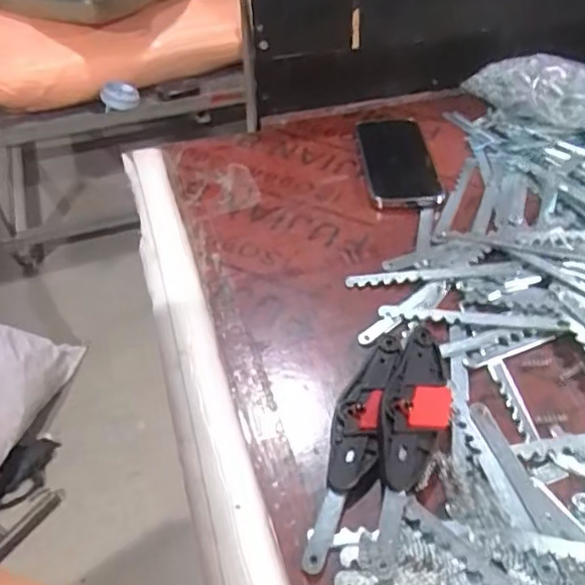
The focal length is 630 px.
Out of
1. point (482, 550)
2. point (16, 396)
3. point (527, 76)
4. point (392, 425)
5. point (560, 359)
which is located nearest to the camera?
point (482, 550)

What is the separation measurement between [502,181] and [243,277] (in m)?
0.284

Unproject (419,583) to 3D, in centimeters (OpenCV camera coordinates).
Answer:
(7.2, 16.4, 35.9)

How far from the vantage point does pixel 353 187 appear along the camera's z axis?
628 mm

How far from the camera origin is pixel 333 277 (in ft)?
1.770

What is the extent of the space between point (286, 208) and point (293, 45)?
0.201 m

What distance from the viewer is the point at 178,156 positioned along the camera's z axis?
2.198 ft

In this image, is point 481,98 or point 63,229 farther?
point 63,229

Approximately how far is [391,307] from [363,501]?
16.6 centimetres

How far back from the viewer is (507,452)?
41.0 centimetres

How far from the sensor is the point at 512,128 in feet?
2.169

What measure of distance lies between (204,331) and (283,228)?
139 millimetres

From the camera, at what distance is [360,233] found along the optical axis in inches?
22.85

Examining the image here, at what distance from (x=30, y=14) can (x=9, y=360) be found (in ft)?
2.630

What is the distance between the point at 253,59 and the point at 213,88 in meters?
0.844

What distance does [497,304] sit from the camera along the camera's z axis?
50.3cm

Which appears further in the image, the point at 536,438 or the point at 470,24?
the point at 470,24

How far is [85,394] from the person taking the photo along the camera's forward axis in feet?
4.485

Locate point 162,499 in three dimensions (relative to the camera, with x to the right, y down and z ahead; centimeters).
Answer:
(-23.2, 37.2, 116.7)

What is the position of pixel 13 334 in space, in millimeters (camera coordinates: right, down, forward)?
(-560, 84, 1318)

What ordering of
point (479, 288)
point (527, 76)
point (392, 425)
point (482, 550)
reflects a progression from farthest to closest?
point (527, 76) → point (479, 288) → point (392, 425) → point (482, 550)

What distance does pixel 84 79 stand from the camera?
4.687 ft
